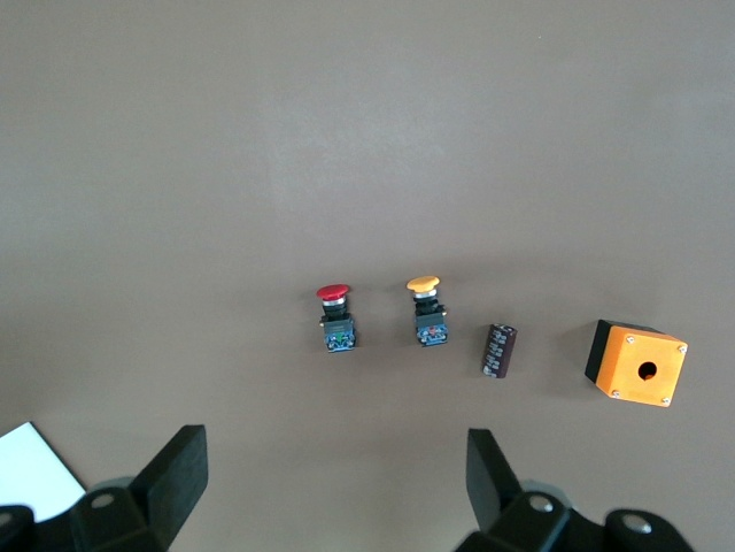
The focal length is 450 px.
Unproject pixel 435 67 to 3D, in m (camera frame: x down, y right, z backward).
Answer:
(-0.240, 0.075, -0.506)

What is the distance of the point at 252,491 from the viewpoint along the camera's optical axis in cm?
60.9

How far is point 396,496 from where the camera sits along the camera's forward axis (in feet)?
1.98

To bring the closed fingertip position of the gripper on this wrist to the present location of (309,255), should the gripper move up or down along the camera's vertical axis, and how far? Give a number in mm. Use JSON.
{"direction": "up", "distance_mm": 87}

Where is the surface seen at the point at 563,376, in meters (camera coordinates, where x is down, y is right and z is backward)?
(0.126, 0.247, -0.566)

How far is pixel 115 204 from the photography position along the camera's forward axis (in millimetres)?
546

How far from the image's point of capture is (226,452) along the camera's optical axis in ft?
1.97

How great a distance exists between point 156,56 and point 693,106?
0.62 m

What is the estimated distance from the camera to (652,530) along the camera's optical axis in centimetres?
9.3

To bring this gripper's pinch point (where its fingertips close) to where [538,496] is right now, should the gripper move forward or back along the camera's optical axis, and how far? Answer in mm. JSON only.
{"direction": "back", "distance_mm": 58}

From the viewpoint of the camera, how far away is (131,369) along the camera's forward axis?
1.915 feet

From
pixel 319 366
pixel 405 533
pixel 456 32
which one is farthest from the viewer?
pixel 405 533

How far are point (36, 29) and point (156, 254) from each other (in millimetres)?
289

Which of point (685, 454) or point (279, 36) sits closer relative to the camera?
point (279, 36)

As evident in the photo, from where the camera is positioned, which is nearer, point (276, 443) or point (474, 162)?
point (474, 162)

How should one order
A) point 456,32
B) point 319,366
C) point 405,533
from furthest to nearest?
point 405,533
point 319,366
point 456,32

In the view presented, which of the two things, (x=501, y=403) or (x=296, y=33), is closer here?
(x=296, y=33)

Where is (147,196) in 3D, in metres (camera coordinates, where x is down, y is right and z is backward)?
(-0.100, -0.274, -0.543)

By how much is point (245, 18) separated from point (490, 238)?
382 millimetres

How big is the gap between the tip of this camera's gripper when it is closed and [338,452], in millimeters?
466

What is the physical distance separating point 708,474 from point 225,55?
31.72 inches

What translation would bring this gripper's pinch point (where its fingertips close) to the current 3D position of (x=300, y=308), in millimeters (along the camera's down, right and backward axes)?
(-21, -78, -398)

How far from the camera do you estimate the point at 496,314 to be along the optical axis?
554 millimetres

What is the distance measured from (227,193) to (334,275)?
16.3cm

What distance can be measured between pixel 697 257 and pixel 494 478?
55.9 cm

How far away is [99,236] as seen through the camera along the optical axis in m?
0.55

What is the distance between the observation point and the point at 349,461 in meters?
0.60
